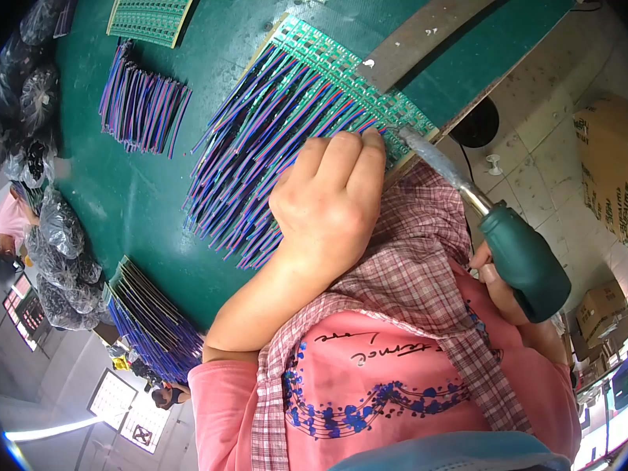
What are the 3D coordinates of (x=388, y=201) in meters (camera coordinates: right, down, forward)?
(0.103, -0.048, 0.319)

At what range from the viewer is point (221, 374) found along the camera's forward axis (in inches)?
8.63

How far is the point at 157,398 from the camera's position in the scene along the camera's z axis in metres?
1.59

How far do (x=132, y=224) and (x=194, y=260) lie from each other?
16.4cm

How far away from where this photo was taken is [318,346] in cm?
20.1

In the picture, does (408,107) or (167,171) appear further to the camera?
(167,171)

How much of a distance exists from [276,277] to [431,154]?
6.51 inches

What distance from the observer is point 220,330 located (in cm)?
26.0

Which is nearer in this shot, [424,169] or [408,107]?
[408,107]

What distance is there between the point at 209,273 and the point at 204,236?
0.09 m

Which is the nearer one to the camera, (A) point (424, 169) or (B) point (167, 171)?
(B) point (167, 171)

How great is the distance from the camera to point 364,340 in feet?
0.62

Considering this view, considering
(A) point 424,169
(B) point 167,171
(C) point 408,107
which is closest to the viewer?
(C) point 408,107

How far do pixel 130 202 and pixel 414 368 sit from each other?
1.525 ft

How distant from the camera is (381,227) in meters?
0.30

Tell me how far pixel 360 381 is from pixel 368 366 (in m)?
0.01

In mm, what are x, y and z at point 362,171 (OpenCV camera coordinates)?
(30, -40, 144)

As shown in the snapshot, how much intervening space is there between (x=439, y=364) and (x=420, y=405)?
0.121 ft

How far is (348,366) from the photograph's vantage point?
18.1 centimetres

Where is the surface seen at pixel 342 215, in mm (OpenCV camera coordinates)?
(17, -12, 142)

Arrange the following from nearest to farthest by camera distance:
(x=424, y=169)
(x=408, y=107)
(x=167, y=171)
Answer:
(x=408, y=107) < (x=167, y=171) < (x=424, y=169)

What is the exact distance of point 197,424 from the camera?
180 millimetres

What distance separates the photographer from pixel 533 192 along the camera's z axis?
0.79 metres
